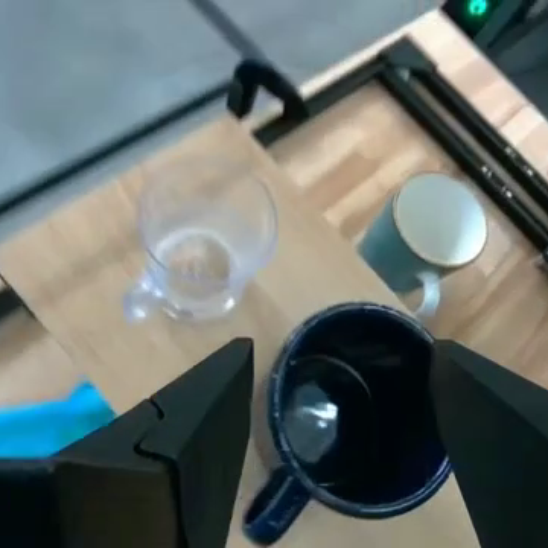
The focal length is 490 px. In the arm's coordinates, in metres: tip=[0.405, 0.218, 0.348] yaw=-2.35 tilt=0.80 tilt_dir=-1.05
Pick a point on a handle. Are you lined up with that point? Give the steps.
Handle: at (280, 501)
Where the gripper would land if lowered vertically: (211, 460)
Offset right in the picture ≈ 0.018 m
Offset up in the picture ≈ -0.030 m
Picture right, in the arm's axes = (cos(yaw), sin(yaw)) = (cos(-2.35), sin(-2.35)) = (-0.703, -0.711)
Picture up, in the arm's axes = (-sin(yaw), cos(yaw)) = (0.711, -0.703)
Move = offset right × picture right + offset up × picture up = 0.018 × (-0.703, -0.711) + (-0.030) × (0.711, -0.703) = (-0.034, 0.008) m
Goal = tip + move = (0.405, 0.218) + (-0.034, 0.008) = (0.371, 0.226) m
Distance to move = √((-0.034)² + 0.008²) = 0.035 m
Lined up (within 0.02 m)? 0.035 ≥ 0.02, so no
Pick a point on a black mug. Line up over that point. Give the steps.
Black mug: at (361, 458)
Where the gripper would land if lowered vertically: (211, 460)
Offset right in the picture ≈ 0.076 m
Offset up in the picture ≈ -0.007 m
Picture right, in the arm's axes = (cos(yaw), sin(yaw)) = (cos(-2.35), sin(-2.35)) = (-0.703, -0.711)
Picture up, in the arm's axes = (-sin(yaw), cos(yaw)) = (0.711, -0.703)
Move = offset right × picture right + offset up × picture up = 0.076 × (-0.703, -0.711) + (-0.007) × (0.711, -0.703) = (-0.058, -0.049) m
Goal = tip + move = (0.405, 0.218) + (-0.058, -0.049) = (0.347, 0.169) m
Distance to move = √((-0.058)² + (-0.049)²) = 0.076 m
Lined up before the move (within 0.02 m)? 0.076 ≥ 0.02, so no
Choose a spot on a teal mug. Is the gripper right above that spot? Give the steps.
Teal mug: at (422, 241)
Where the gripper would land if lowered vertically: (211, 460)
Offset right in the picture ≈ 0.149 m
Offset up in the picture ≈ 0.167 m
Picture right, in the arm's axes = (cos(yaw), sin(yaw)) = (cos(-2.35), sin(-2.35)) = (-0.703, -0.711)
Picture up, in the arm's axes = (-sin(yaw), cos(yaw)) = (0.711, -0.703)
Move = offset right × picture right + offset up × picture up = 0.149 × (-0.703, -0.711) + 0.167 × (0.711, -0.703) = (0.014, -0.223) m
Goal = tip + move = (0.405, 0.218) + (0.014, -0.223) = (0.419, -0.005) m
Distance to move = √(0.014² + (-0.223)²) = 0.223 m
Lined up (within 0.02 m)? 0.223 ≥ 0.02, so no
